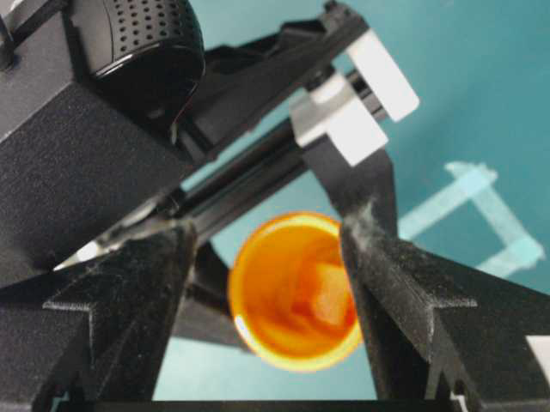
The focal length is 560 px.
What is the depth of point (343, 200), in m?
0.177
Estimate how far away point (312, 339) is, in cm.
20.4
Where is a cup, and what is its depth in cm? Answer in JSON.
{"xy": [288, 293], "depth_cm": 22.4}
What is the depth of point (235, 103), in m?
0.162
